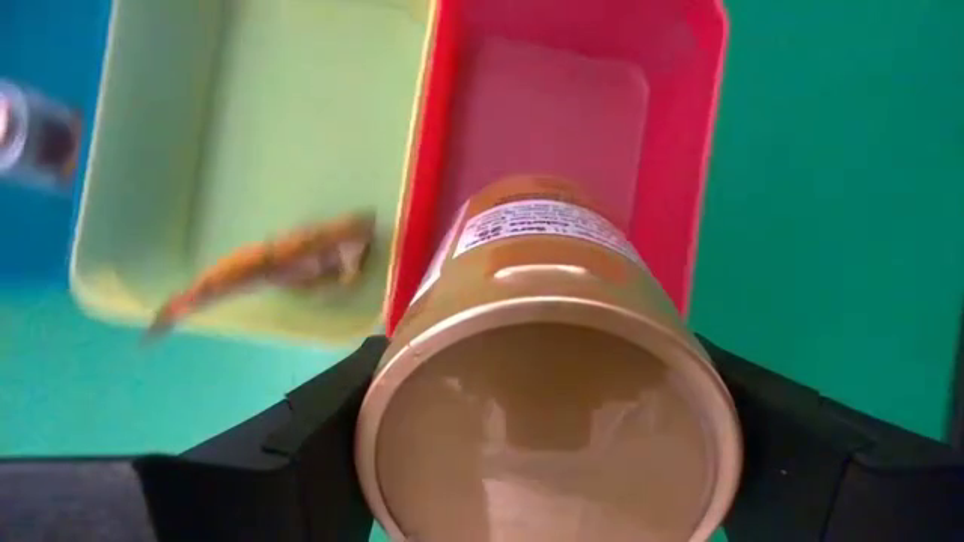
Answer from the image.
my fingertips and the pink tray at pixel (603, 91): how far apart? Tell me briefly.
approx 18.8 cm
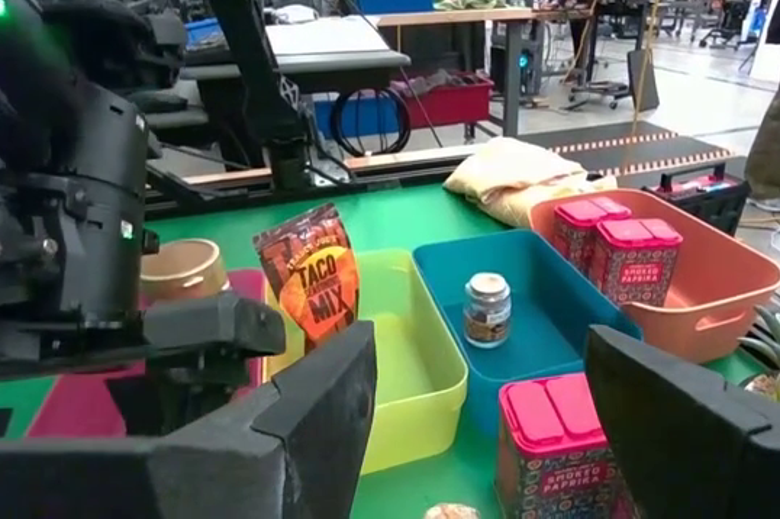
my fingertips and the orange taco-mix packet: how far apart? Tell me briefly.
approx 27.2 cm
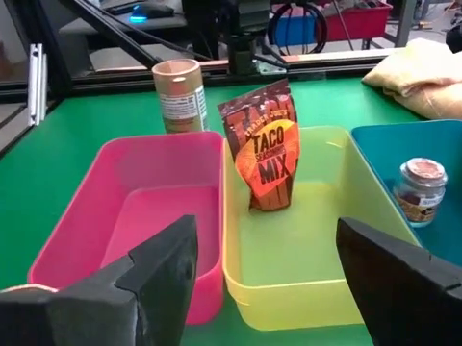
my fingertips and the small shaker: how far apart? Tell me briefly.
approx 21.2 cm
